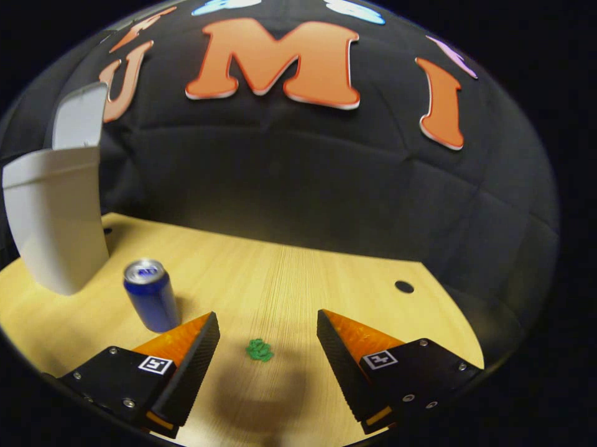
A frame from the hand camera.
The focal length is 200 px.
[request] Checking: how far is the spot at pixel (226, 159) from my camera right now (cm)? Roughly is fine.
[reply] From the lens, the spot at pixel (226, 159) is about 46 cm away.
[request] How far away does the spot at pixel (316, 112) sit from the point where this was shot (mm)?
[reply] The spot at pixel (316, 112) sits 407 mm from the camera.
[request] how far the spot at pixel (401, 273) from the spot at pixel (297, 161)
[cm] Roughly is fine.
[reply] The estimated distance from the spot at pixel (297, 161) to the spot at pixel (401, 273) is 46 cm.
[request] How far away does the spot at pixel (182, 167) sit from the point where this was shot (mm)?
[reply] The spot at pixel (182, 167) appears at a camera distance of 444 mm.
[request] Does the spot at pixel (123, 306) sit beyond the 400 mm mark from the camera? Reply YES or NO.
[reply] NO
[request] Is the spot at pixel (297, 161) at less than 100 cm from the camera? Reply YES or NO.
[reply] YES
